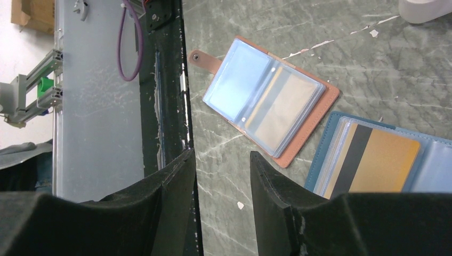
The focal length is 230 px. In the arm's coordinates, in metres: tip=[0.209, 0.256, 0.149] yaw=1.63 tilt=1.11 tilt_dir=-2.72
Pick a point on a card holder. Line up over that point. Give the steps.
Card holder: pixel (273, 101)
Going straight down, the gripper lands at: (295, 155)
Gap right in the image ≈ -0.021 m
Gap up in the image ≈ 0.063 m
Image right, in the arm's axes = (cos(yaw), sin(yaw)) = (cos(1.63), sin(1.63)) = (-0.059, 0.998)
Image up, in the arm's axes = (-sin(yaw), cos(yaw)) = (-0.998, -0.059)
Move = gap right * image right + gap up * image up = -0.021 * (-0.059, 0.998) + 0.063 * (-0.998, -0.059) = (-0.062, -0.025) m
New position = tip + move = (0.209, 0.256) + (-0.062, -0.025) = (0.147, 0.231) m
Distance to move = sqrt((-0.062)^2 + (-0.025)^2) = 0.067 m
Lined up before moving (within 0.02 m)? 0.067 >= 0.02, so no
